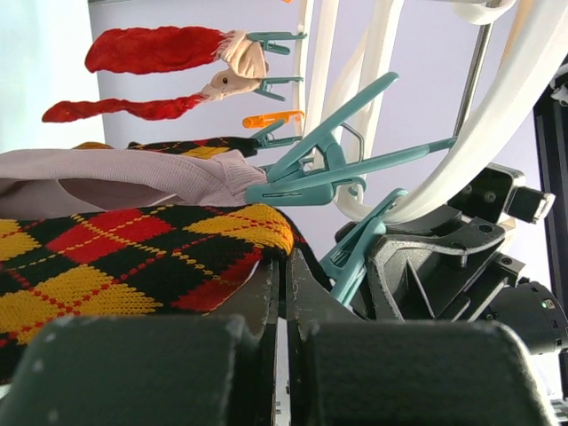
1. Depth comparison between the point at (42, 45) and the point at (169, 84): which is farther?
point at (169, 84)
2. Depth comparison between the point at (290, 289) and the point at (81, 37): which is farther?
point at (81, 37)
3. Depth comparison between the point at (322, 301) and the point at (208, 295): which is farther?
point at (208, 295)
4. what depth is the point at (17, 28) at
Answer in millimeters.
506
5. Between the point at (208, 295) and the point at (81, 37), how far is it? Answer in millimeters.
761
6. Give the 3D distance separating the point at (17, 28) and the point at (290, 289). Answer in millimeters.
631
